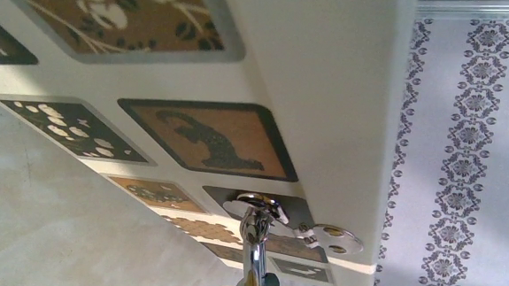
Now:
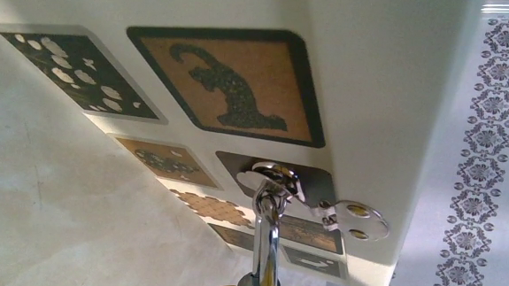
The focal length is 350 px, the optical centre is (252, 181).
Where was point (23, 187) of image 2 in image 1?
[15, 167]
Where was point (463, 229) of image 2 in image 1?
[447, 223]
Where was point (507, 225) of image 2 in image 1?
[489, 219]
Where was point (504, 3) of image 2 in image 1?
[485, 3]
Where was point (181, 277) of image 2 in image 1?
[161, 257]
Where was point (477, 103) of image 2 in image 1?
[460, 100]
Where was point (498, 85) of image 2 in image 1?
[480, 83]
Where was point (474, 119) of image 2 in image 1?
[457, 116]
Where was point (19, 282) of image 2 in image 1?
[13, 249]
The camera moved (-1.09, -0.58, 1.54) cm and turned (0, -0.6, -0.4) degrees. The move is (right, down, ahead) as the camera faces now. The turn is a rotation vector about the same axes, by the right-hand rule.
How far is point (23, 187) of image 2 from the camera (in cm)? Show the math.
Match in image 1: (15, 167)
Lens distortion: small
Corrected for the turn = (15, 167) rotated by (0, 0.6, 0.4) degrees = (20, 165)
Disparity in y = 165 - 187 = -22 px
Pixels from centre = 165 - 181 = -16 px
Depth = (focal length * move down - pixels from centre * move ahead) / disparity = (350 * (-0.58) - (-16) * 1.54) / (-22) = (-203 - (-24.64)) / (-22) = -178.36 / (-22) = 8.1 cm
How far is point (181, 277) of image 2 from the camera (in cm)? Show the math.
Match in image 1: (161, 257)
Lens distortion: small
Corrected for the turn = (161, 257) rotated by (0, 0.6, 0.4) degrees = (164, 256)
Disparity in y = 256 - 277 = -21 px
Pixels from centre = 256 - 181 = 75 px
Depth = (focal length * move down - pixels from centre * move ahead) / disparity = (350 * (-0.58) - 75 * 1.54) / (-21) = (-203 - 115.5) / (-21) = -318.5 / (-21) = 15.2 cm
